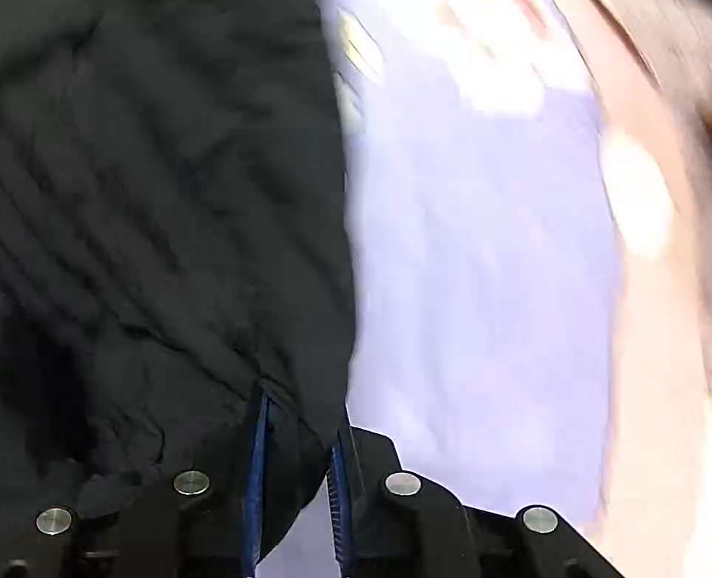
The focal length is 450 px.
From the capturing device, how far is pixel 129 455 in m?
0.172

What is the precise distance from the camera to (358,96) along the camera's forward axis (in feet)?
0.982

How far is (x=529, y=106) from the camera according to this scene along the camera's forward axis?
0.304 metres

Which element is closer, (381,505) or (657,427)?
(381,505)

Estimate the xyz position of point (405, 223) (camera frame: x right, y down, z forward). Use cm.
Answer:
(3.2, -4.1, 28.5)

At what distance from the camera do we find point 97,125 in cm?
16.3

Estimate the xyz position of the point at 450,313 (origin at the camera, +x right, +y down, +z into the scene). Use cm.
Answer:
(5.8, 1.5, 27.4)

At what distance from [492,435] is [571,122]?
0.234m

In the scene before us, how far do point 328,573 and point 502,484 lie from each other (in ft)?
0.386

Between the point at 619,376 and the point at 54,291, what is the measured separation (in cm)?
33.7

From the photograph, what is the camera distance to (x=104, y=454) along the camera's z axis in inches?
6.72

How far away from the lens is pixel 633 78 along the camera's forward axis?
0.312m

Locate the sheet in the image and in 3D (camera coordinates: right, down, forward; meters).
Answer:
(480, 246), at (0.080, -0.027, 0.284)

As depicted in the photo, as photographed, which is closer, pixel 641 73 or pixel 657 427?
pixel 657 427

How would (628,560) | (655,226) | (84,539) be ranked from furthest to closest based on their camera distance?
(655,226)
(628,560)
(84,539)

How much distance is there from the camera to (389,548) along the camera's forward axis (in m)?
0.064

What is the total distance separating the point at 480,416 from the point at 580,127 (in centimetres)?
22.5

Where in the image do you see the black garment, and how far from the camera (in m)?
(76, 172), 0.162 m

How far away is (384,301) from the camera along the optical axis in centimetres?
27.1
